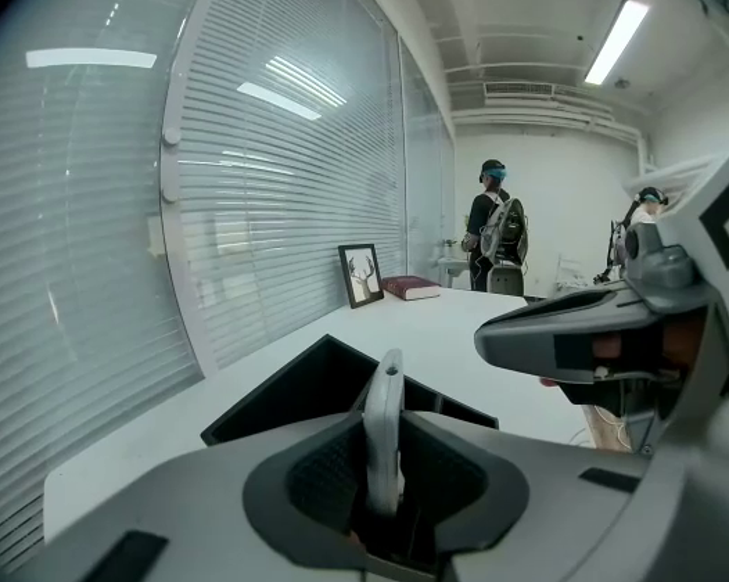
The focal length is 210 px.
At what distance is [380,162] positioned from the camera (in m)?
0.873

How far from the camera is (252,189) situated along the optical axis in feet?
1.342

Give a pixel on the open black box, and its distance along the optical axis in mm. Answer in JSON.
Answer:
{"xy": [298, 391], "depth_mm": 159}

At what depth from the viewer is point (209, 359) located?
0.337 metres

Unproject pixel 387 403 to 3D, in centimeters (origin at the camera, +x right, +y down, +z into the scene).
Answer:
(1.0, 5.1, 8.6)

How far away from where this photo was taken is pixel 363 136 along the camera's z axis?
0.741m

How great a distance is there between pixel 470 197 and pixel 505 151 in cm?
92.8

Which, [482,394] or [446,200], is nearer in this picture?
[482,394]

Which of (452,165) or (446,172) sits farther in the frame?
(452,165)

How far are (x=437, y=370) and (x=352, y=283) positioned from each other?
0.407m

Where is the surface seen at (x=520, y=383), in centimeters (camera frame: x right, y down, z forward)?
(26.4, 15.4, 28.2)

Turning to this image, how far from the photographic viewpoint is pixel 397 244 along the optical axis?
110.4 centimetres

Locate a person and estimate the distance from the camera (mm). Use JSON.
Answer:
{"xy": [481, 211], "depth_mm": 1295}

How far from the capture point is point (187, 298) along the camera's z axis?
0.304 m

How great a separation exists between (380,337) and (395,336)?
0.122ft

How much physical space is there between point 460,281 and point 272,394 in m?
2.948

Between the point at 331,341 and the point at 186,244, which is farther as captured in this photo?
the point at 186,244

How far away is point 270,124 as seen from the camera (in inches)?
16.19

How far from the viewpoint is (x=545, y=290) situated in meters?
2.502

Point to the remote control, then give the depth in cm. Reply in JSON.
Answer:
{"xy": [383, 416], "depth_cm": 7.9}
